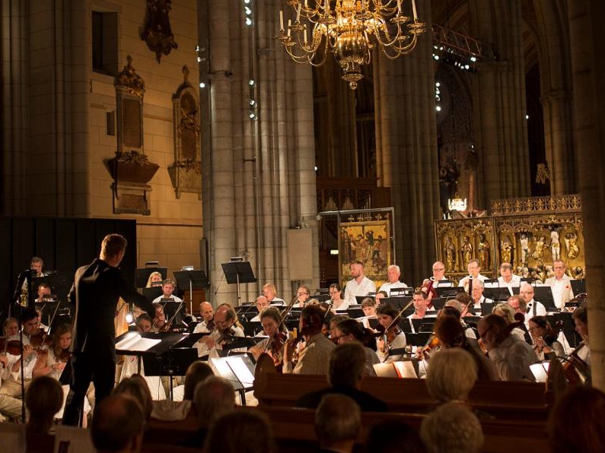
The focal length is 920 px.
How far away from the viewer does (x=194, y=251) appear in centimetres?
1994

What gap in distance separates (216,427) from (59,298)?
412 inches

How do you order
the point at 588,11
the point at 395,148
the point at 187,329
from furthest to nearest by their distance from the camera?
the point at 395,148
the point at 187,329
the point at 588,11

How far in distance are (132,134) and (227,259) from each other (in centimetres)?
433

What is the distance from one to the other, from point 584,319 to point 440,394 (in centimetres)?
280

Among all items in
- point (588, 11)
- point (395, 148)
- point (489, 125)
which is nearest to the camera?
point (588, 11)

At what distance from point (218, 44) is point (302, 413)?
38.3 ft

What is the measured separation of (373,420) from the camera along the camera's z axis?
444cm

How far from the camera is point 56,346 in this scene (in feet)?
25.5

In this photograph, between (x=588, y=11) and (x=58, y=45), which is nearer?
(x=588, y=11)

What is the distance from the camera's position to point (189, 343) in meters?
8.37

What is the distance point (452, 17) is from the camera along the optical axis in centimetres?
3303

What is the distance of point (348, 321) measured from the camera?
6799 millimetres

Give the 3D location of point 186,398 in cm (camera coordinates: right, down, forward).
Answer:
(-66, 98, 515)

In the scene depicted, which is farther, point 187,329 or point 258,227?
point 258,227

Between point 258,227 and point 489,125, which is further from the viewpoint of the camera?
point 489,125

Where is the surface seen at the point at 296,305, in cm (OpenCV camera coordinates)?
(-10, 127, 1467)

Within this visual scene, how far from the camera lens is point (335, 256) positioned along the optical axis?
76.4 ft

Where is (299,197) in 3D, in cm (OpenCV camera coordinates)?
(-6, -50, 1571)

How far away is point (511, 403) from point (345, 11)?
8716mm

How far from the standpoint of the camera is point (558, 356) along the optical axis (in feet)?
27.2

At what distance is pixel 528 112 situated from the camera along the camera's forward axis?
44379 millimetres

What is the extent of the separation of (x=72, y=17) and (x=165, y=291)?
21.7 feet
